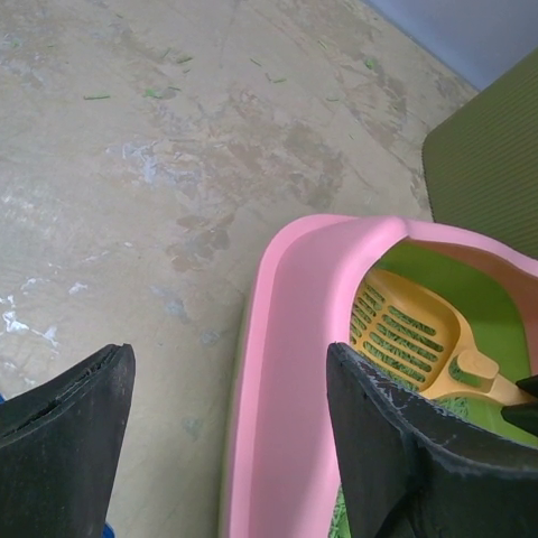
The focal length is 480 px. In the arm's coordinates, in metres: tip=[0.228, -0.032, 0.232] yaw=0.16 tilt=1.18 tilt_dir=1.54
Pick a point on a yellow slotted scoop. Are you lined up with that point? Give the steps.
Yellow slotted scoop: pixel (409, 330)
Where the gripper would land if lowered vertically: (105, 395)
Offset right in the picture ≈ 0.227 m
Offset up in the picture ≈ 0.057 m
Picture right, in the arm's axes = (cos(yaw), sin(yaw)) = (cos(0.16), sin(0.16)) = (0.987, 0.159)
Picture up, in the arm's axes = (-sin(yaw), cos(yaw)) = (-0.159, 0.987)
Move = offset right × picture right + offset up × picture up = 0.227 × (0.987, 0.159) + 0.057 × (-0.159, 0.987) = (0.215, 0.092) m
Target = tip + move = (0.228, -0.032) + (0.215, 0.092) = (0.443, 0.060) m
Distance to move = √(0.215² + 0.092²) = 0.234 m
Lined up (within 0.02 m)? 0.234 ≥ 0.02, so no
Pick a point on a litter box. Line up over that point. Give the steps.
Litter box: pixel (512, 294)
Where the gripper would land if lowered vertically: (105, 395)
Offset right in the picture ≈ 0.285 m
Offset up in the picture ≈ 0.081 m
Picture right, in the arm's axes = (cos(yaw), sin(yaw)) = (cos(0.16), sin(0.16)) = (0.987, 0.159)
Picture up, in the arm's axes = (-sin(yaw), cos(yaw)) = (-0.159, 0.987)
Move = offset right × picture right + offset up × picture up = 0.285 × (0.987, 0.159) + 0.081 × (-0.159, 0.987) = (0.268, 0.125) m
Target = tip + move = (0.228, -0.032) + (0.268, 0.125) = (0.496, 0.093) m
Distance to move = √(0.268² + 0.125²) = 0.296 m
Lined up to begin with (within 0.02 m)? 0.296 ≥ 0.02, so no
